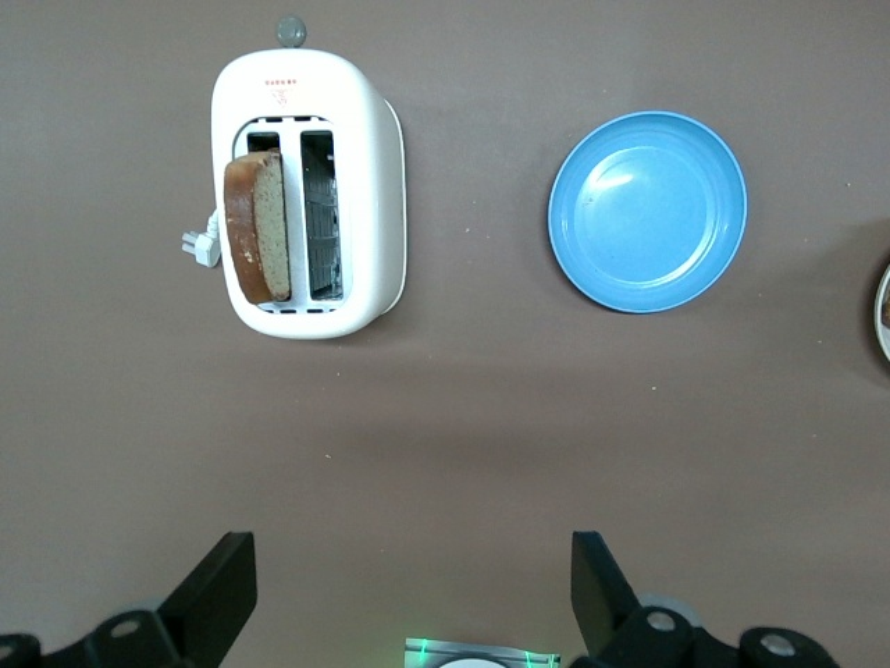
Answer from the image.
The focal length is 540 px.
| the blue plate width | 7.7 in |
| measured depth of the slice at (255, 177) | 13.9 in |
